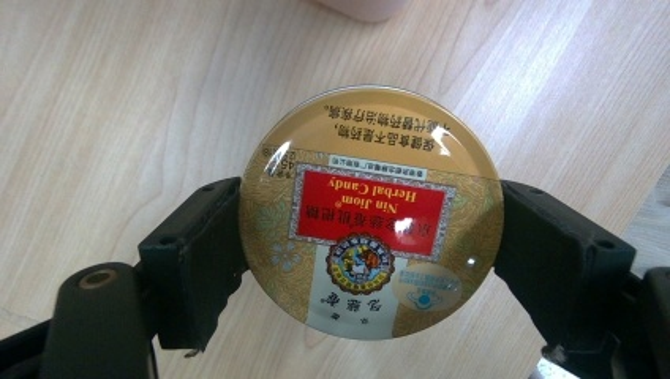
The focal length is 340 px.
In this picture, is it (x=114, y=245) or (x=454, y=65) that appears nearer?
(x=454, y=65)

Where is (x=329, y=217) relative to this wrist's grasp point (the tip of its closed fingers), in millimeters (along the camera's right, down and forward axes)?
(-11, -1, -27)

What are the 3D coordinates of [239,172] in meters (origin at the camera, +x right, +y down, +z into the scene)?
(-0.055, -0.010, 0.197)

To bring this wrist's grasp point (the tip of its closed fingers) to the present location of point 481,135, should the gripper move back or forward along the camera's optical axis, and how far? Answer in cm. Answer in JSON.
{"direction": "forward", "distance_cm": 7.2}

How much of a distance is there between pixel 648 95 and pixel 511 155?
74 millimetres

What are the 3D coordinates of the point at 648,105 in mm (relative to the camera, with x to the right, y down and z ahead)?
(164, -44, 178)

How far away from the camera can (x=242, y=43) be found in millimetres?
188

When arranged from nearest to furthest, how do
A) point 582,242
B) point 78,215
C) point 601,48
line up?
point 582,242
point 601,48
point 78,215

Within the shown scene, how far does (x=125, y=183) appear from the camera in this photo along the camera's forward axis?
0.664ft

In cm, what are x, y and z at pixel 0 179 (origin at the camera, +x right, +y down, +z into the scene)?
(-20.3, -0.6, 20.7)

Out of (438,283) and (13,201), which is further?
(13,201)

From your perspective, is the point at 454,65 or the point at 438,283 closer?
the point at 438,283

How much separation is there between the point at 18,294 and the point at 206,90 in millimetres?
179

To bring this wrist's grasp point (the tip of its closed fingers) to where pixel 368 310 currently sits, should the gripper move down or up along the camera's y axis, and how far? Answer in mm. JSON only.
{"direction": "down", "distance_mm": 25}

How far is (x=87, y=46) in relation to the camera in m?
0.19

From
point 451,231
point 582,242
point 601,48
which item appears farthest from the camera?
point 601,48

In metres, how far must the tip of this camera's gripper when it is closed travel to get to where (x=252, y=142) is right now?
0.10

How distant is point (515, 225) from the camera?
85mm

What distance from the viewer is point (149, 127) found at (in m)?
0.20

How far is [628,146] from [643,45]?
51 mm

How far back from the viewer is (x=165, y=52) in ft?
0.63

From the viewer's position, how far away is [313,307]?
92mm

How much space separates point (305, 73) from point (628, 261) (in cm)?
16.2

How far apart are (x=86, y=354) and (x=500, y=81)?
0.20 metres

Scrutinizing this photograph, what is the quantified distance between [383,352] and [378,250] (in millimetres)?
145

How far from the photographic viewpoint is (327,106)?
8.2 centimetres

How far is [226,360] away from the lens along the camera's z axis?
0.21m
